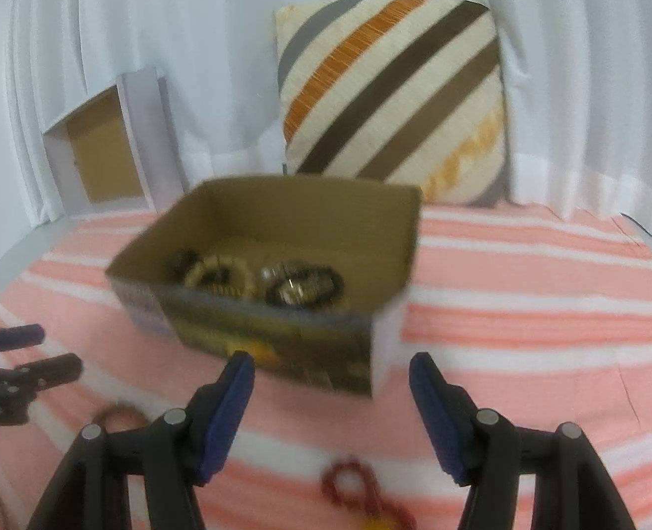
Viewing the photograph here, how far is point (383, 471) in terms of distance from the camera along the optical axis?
16.5 centimetres

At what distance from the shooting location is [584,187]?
0.399 meters

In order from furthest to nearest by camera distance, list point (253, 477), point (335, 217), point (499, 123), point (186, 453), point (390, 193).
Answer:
point (499, 123), point (335, 217), point (390, 193), point (253, 477), point (186, 453)

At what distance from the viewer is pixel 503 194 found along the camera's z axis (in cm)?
44.7

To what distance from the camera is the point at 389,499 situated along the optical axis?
146 millimetres

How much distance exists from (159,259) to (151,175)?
0.324 meters

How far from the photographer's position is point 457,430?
68mm

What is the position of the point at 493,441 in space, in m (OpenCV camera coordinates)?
(0.043, 0.045, 0.059)

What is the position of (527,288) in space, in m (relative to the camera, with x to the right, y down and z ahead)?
(0.230, 0.025, 0.292)

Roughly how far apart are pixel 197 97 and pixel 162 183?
0.652ft

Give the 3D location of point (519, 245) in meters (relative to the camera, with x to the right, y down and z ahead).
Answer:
(0.269, -0.029, 0.363)

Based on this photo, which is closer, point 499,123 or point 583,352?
point 583,352

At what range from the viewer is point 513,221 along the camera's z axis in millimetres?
418

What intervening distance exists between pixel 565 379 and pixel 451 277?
17.2 centimetres

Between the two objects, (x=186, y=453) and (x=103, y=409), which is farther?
(x=103, y=409)

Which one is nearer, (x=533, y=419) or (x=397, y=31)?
(x=533, y=419)

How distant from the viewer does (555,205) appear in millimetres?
418

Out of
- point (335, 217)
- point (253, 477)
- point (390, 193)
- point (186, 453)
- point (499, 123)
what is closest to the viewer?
point (186, 453)

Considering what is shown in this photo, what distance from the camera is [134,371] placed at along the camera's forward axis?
0.807 feet

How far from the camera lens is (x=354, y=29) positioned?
1.240 ft

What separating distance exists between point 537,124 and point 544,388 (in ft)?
1.410

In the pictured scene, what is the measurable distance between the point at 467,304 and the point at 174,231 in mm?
351

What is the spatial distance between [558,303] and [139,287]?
0.423m
